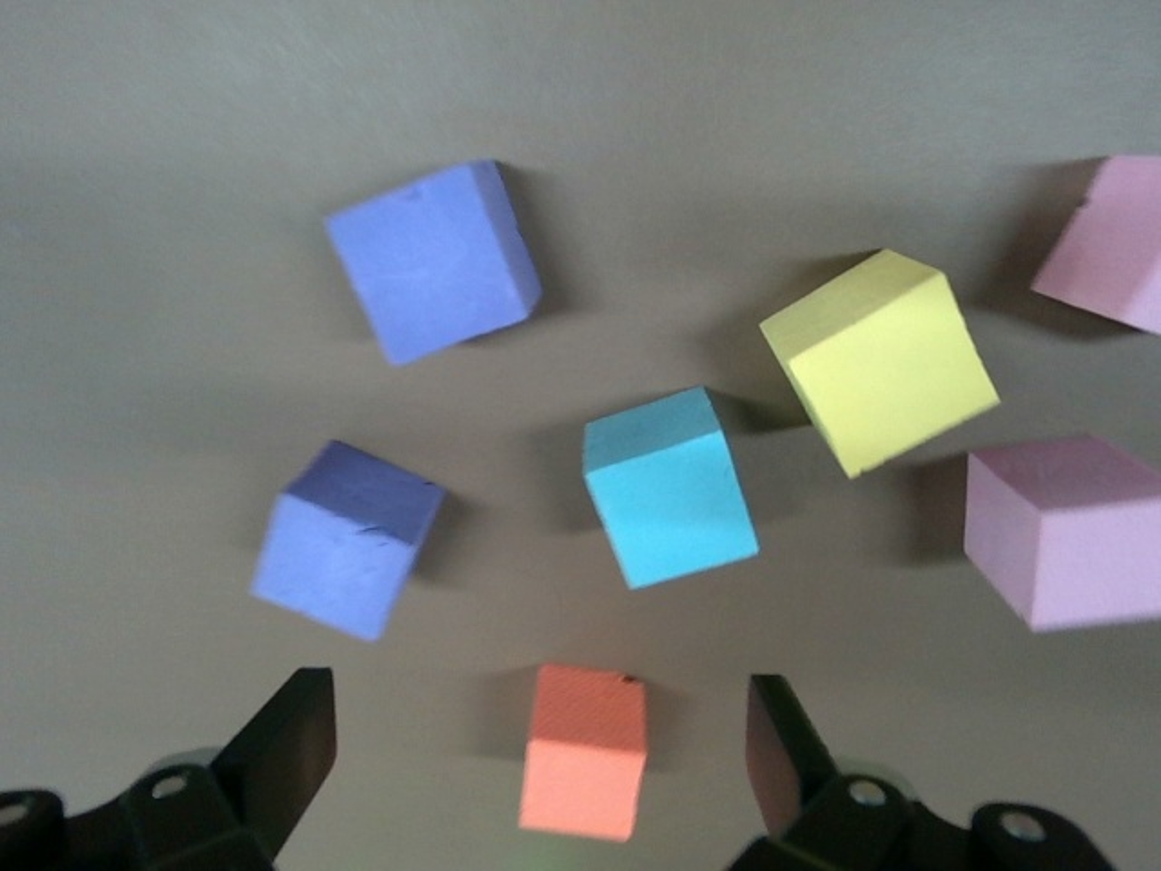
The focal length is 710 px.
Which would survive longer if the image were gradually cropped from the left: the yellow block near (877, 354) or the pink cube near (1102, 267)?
the pink cube
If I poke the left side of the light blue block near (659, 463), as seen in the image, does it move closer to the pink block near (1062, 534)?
yes
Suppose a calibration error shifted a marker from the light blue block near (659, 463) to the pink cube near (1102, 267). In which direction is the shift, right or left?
right
